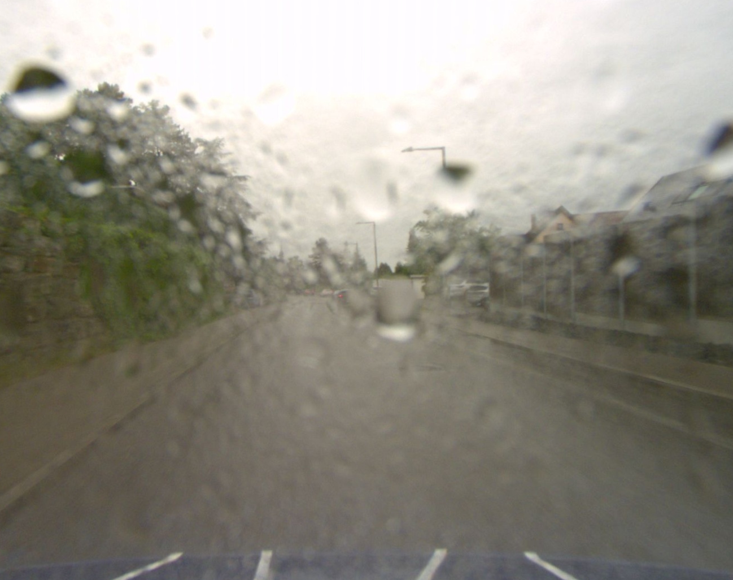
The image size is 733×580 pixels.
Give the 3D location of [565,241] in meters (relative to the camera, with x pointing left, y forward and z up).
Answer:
(-5.96, 17.90, 1.53)

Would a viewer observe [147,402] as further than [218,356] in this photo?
No

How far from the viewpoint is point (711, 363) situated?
10335 mm

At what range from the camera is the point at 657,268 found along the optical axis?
13590 millimetres

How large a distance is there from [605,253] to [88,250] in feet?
45.3

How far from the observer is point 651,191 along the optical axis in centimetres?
4761

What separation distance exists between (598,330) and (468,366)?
674 cm

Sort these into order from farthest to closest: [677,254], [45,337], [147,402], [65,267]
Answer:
1. [677,254]
2. [65,267]
3. [45,337]
4. [147,402]

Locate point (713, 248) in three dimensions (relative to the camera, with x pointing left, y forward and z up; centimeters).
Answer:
(-669, 1194, 83)

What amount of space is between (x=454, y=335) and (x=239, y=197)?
33.5 m

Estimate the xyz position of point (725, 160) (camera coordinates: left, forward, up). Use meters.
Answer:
(-23.47, 40.63, 8.79)

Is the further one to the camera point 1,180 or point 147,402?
point 1,180

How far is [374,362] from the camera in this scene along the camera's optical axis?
442 inches

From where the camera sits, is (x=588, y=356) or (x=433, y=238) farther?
(x=433, y=238)

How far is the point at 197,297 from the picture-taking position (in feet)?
72.2

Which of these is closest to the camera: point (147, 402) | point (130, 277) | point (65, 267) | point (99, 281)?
point (147, 402)

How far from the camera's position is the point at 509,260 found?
77.4 feet

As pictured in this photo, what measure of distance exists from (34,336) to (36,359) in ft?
1.73

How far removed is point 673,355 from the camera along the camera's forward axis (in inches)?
443

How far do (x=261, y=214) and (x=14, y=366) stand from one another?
4122 centimetres

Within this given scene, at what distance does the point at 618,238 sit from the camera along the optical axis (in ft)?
49.3

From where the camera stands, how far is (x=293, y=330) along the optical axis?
19.5m

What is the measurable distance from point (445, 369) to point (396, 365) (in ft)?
3.39
